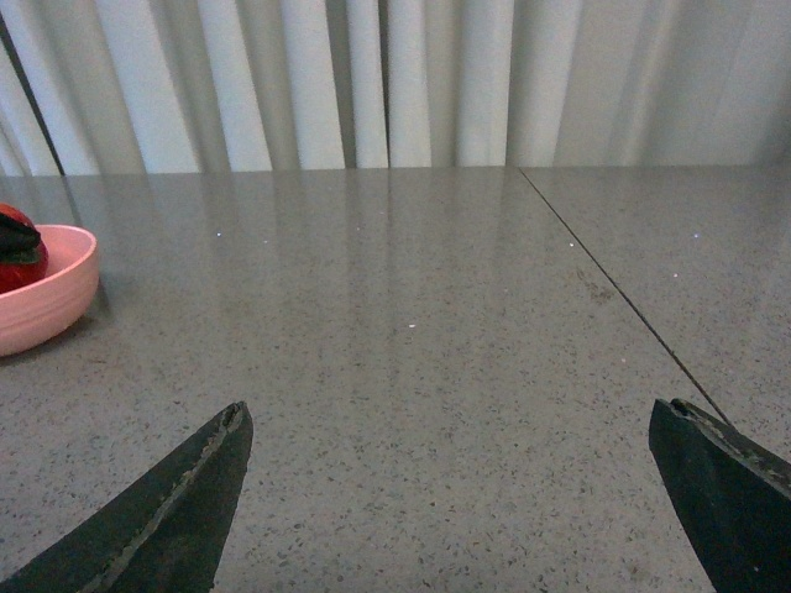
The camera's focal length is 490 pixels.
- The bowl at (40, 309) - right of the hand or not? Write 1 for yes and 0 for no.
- 0
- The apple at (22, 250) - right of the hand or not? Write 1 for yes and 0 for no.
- 0
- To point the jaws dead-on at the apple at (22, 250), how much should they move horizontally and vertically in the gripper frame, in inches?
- Go 10.2 in left and 2.5 in down.
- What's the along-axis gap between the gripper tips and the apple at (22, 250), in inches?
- 8.8 in forward.
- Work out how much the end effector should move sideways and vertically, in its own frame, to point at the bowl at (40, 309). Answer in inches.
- Go 9.2 in left and 3.5 in down.
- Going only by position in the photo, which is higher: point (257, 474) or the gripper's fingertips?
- In the photo, the gripper's fingertips appear higher than point (257, 474).
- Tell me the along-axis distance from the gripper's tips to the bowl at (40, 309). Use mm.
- Something like 189 mm.
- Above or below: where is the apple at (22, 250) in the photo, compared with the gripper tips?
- The apple at (22, 250) appears above the gripper tips in the photo.
